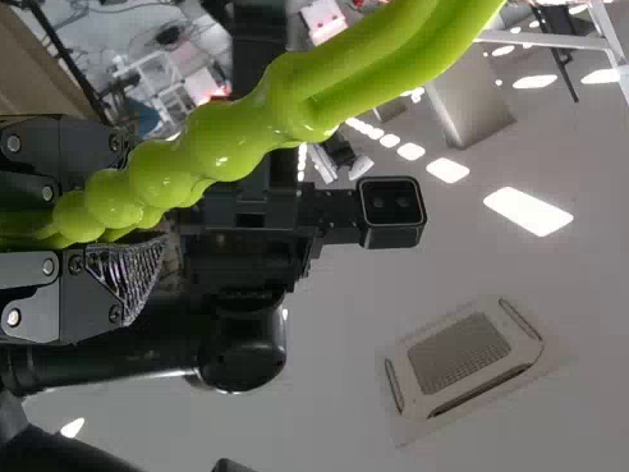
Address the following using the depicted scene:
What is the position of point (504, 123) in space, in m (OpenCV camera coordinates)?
(2.182, -1.294, 5.659)

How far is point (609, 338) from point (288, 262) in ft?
7.994

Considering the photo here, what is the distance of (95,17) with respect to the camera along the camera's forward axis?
3.157 meters

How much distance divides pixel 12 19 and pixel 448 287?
283.4 centimetres

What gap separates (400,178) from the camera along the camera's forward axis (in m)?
0.378

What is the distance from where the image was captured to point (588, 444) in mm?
1927

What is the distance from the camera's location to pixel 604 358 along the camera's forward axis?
223.5cm

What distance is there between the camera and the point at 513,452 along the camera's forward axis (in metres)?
2.090

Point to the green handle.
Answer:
(233, 132)

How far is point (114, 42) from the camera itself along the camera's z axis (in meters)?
3.754

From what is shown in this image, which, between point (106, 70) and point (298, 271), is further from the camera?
point (106, 70)

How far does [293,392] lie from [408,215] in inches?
124.16

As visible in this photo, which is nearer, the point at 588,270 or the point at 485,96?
the point at 588,270

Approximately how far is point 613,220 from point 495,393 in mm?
1473

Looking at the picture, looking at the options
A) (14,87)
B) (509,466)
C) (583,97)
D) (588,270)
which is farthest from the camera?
(583,97)

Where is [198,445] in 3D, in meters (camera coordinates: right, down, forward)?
(-0.767, 1.396, 3.378)

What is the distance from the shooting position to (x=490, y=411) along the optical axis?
2337 mm

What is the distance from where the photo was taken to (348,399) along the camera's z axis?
2.973m
